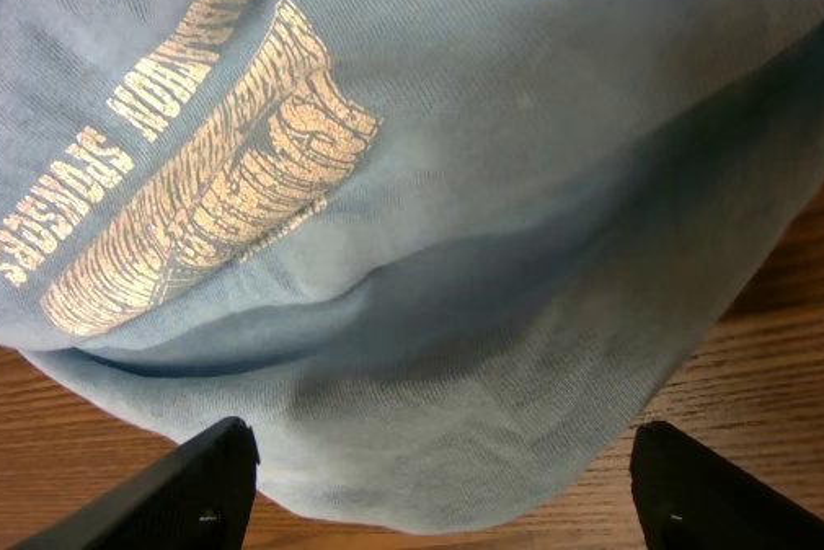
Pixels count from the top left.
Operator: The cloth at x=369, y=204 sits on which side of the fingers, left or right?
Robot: Left
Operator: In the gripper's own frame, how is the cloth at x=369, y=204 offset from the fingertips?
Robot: Left: 0.014 m, up: 0.038 m, forward: 0.024 m
